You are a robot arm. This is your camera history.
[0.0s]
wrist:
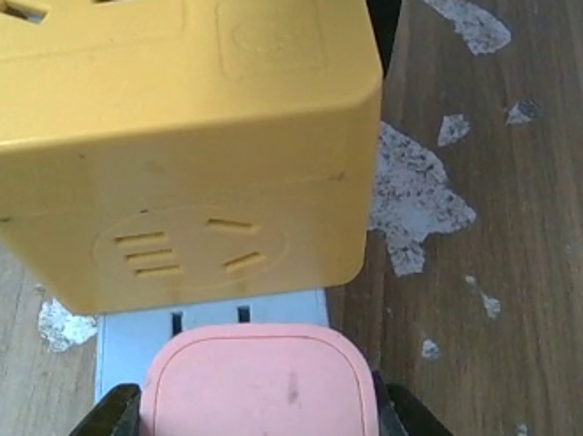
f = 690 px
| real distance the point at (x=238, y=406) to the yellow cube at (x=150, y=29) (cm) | 4.8 |
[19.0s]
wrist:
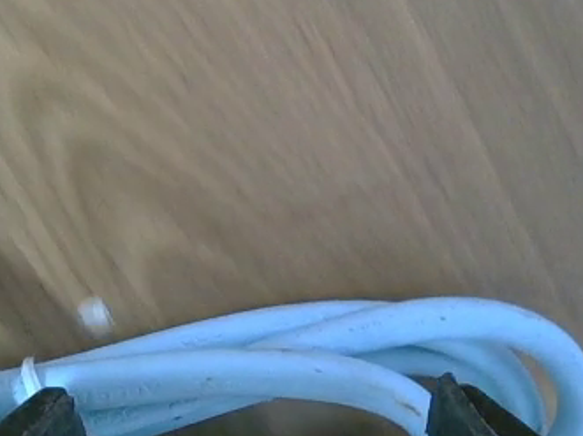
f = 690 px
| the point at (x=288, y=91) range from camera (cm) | 11.4 |
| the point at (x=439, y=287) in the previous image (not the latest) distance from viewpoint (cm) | 16.5 |
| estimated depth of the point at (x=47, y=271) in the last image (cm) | 10.7 |
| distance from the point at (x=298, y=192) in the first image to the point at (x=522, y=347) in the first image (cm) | 8.8 |
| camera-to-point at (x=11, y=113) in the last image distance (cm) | 9.9 |
